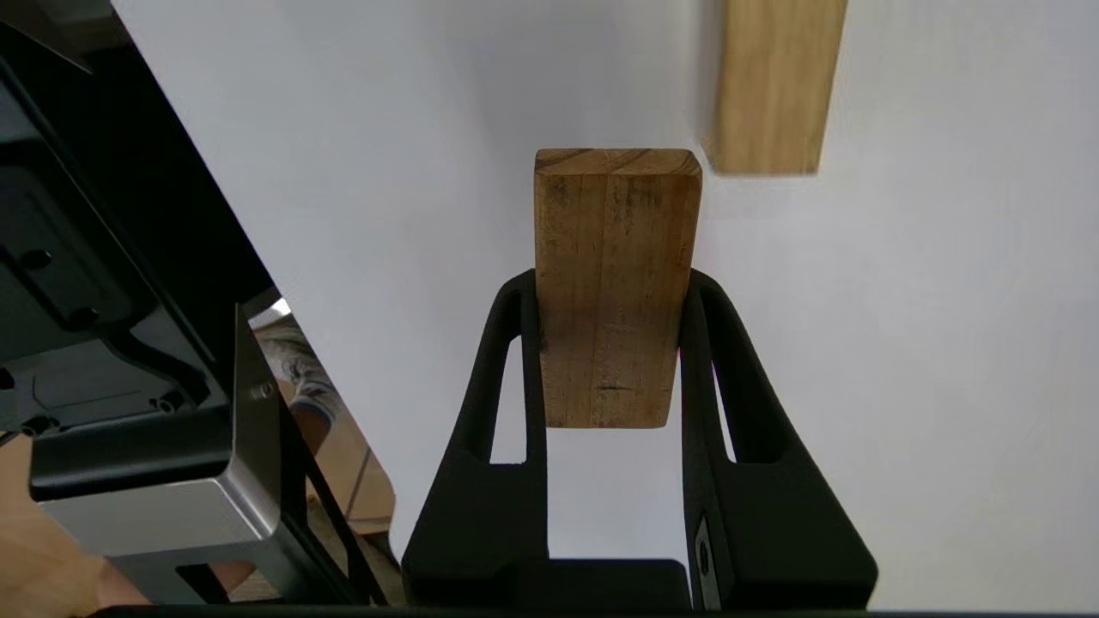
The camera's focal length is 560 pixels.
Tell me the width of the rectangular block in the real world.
approximately 32 millimetres
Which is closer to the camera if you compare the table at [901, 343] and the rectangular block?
the rectangular block
